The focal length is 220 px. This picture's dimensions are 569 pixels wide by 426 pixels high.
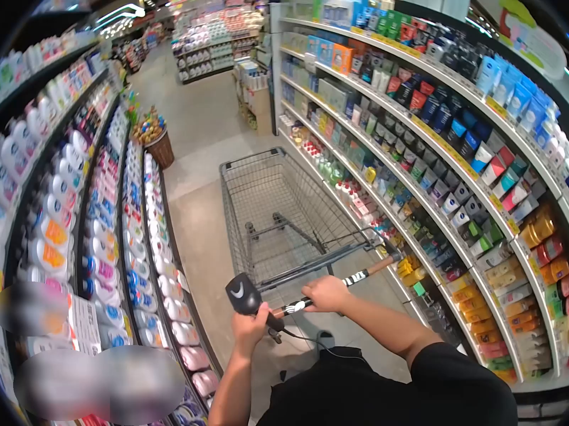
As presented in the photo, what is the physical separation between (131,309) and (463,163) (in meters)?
1.473

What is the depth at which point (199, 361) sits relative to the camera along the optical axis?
0.919 meters

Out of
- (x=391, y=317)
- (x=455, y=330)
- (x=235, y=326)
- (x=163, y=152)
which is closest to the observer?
(x=391, y=317)

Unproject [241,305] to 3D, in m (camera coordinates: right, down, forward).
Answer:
(-0.095, 0.200, 0.440)

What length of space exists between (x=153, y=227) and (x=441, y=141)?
69.08 inches

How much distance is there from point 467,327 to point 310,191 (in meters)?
1.235

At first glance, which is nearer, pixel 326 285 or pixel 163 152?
pixel 326 285

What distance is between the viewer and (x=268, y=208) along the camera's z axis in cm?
132.0

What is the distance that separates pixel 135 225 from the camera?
113.8 cm

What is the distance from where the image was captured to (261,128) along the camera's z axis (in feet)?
7.300

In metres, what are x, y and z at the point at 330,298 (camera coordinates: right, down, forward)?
(0.108, 0.204, 0.485)

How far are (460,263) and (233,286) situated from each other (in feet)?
3.499

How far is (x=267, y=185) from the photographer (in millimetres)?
1336

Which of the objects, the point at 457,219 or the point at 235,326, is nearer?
the point at 235,326

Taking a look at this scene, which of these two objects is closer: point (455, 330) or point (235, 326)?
point (235, 326)

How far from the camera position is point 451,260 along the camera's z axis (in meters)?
0.881

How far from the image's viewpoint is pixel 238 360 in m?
0.389

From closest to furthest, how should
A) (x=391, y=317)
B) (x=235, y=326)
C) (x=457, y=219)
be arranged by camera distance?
(x=391, y=317) → (x=235, y=326) → (x=457, y=219)

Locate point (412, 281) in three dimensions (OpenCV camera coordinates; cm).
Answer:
(84.6, 44.6, 121.2)

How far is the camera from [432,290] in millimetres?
1057

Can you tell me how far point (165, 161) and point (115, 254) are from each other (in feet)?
4.976

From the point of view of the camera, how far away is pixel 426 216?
101.4 centimetres

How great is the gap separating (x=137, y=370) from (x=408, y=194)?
155.5 cm
